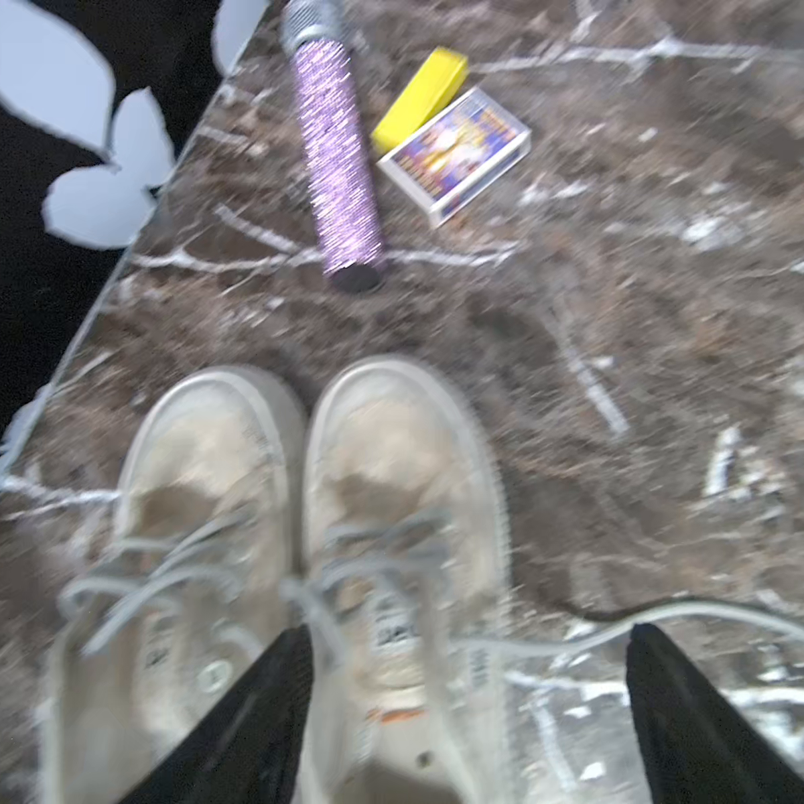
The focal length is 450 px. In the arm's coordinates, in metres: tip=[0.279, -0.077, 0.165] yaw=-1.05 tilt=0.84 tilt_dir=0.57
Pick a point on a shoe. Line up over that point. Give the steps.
Shoe: pixel (175, 612)
Where the gripper would land: (474, 613)
Offset right in the picture: about -0.113 m
Offset up in the picture: about 0.000 m
Picture right, in the arm's axes = (cos(yaw), sin(yaw)) = (cos(-1.05), sin(-1.05)) = (0.498, -0.867)
Picture up, in the arm's axes = (-sin(yaw), cos(yaw)) = (0.867, 0.498)
Move = offset right * picture right + offset up * picture up = -0.113 * (0.498, -0.867) + 0.000 * (0.867, 0.498) = (-0.056, 0.098) m
Target = tip + move = (0.279, -0.077) + (-0.056, 0.098) = (0.223, 0.021) m
Distance to move = sqrt((-0.056)^2 + 0.098^2) = 0.113 m
Lined up already (within 0.02 m)? 0.113 >= 0.02, so no
